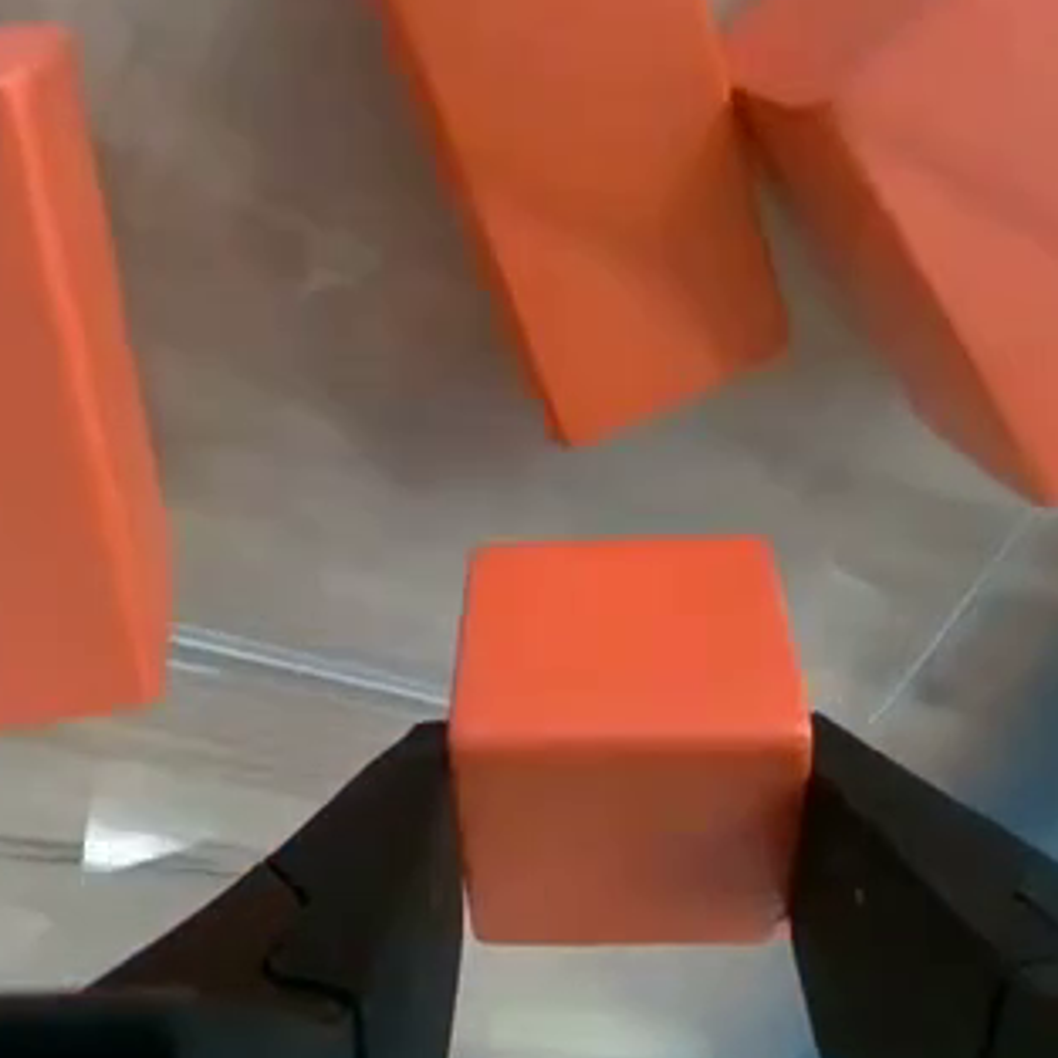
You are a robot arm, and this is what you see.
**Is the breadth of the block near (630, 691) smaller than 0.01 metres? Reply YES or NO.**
NO

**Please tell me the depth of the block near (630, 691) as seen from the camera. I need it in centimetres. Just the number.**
9.1

